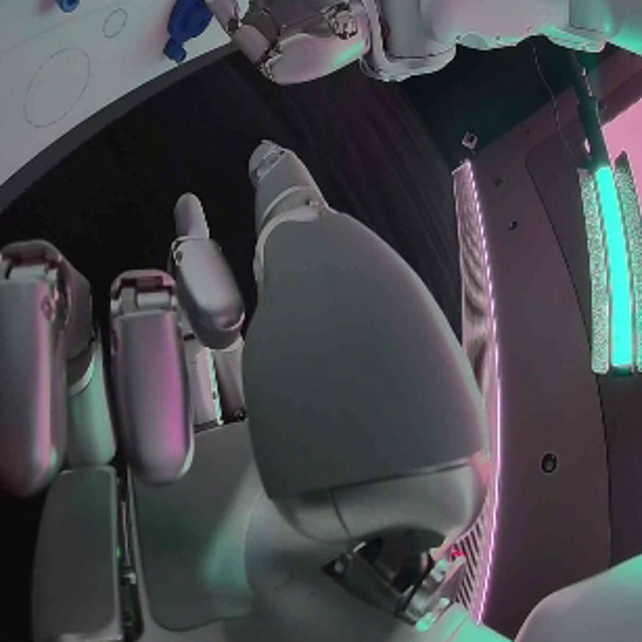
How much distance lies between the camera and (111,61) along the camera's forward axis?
157mm

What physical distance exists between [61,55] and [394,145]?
193.4 cm

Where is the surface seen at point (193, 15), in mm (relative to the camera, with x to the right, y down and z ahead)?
(-120, -242, 189)

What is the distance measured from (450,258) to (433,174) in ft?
2.130

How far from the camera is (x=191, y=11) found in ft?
0.604

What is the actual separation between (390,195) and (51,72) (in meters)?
1.590

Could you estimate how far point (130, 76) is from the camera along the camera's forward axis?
0.647ft

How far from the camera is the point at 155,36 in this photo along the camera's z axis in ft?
0.606

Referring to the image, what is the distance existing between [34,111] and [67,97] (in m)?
0.035

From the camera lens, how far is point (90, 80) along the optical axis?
5.93 inches

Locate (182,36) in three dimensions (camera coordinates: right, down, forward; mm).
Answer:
(-136, -232, 202)

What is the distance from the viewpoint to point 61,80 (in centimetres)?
12.0

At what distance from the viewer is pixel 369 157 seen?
139.3cm

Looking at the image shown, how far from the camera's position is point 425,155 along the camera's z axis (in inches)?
90.32

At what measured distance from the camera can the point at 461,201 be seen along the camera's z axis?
2814 mm

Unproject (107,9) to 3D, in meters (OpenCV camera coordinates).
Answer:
(-0.152, -0.180, 0.111)
